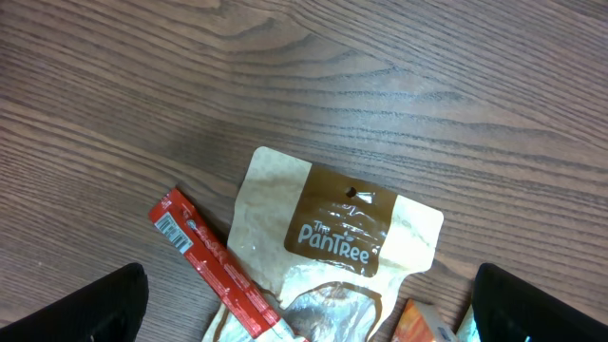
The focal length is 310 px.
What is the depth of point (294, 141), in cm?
23.1
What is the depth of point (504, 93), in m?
0.228
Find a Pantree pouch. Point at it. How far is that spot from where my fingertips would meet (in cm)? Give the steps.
Where the fingertips would meet: at (302, 281), depth ≈ 9.5 cm
Pantree pouch: at (330, 238), depth ≈ 21.9 cm
Ahead = object depth - fingertip depth = 21.9 - 9.5 = 12.4 cm
Right of the fingertips ≈ 1.9 cm
Down from the fingertips ≈ 1.4 cm
Total distance = sqrt(ahead^2 + right^2 + down^2) = sqrt(12.4^2 + 1.9^2 + 1.4^2) = 12.6 cm
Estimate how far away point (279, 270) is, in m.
0.222
